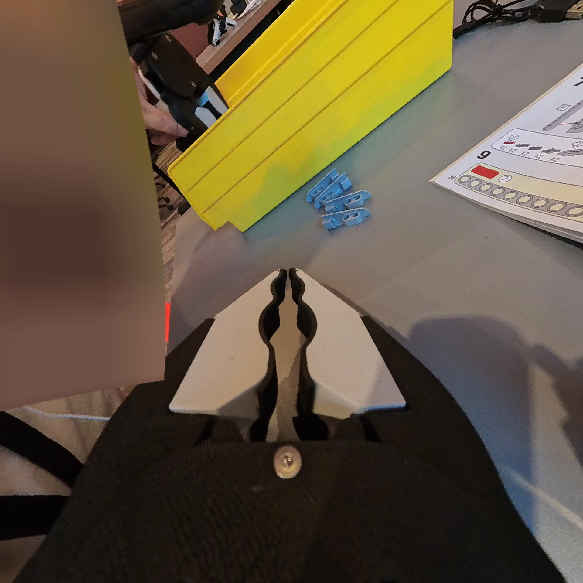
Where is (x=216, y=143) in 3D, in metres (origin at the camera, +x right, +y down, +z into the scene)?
(-0.066, -0.131, 0.215)

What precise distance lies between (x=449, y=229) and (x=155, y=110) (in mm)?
330

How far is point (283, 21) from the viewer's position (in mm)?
316

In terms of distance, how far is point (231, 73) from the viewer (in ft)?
1.111

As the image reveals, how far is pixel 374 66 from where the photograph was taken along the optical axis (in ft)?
0.694

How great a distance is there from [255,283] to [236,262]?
0.052 metres

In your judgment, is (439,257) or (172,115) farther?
(172,115)

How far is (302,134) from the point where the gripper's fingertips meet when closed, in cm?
16.0

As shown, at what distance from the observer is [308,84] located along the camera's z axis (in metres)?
0.206

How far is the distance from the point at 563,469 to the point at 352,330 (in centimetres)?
8.8

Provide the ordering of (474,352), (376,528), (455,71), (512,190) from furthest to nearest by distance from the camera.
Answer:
(455,71) → (512,190) → (474,352) → (376,528)

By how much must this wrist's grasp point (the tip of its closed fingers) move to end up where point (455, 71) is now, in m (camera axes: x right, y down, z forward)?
(0.156, -0.193, 0.077)

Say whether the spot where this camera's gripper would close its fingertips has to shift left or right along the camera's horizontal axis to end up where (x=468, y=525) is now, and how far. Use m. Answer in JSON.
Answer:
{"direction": "right", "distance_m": 0.032}

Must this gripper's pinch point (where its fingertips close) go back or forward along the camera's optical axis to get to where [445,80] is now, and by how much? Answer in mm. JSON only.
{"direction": "forward", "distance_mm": 77}

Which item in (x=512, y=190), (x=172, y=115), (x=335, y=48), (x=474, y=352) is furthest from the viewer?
(x=172, y=115)

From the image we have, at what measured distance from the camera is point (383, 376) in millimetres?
72

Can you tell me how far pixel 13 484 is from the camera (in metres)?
0.167

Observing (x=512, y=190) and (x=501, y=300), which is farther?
(x=512, y=190)

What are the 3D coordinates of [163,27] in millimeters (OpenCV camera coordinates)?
(-113, -233, 216)

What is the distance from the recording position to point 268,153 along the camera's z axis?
0.236 meters

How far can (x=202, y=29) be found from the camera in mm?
1789

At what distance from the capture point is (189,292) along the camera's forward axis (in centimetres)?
29.6

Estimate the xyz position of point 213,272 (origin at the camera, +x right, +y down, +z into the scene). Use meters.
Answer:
(-0.092, -0.023, 0.290)

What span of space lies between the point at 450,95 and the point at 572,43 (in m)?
0.073

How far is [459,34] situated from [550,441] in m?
0.362

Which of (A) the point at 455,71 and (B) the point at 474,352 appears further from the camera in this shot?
(A) the point at 455,71

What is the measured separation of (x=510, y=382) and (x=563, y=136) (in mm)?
150
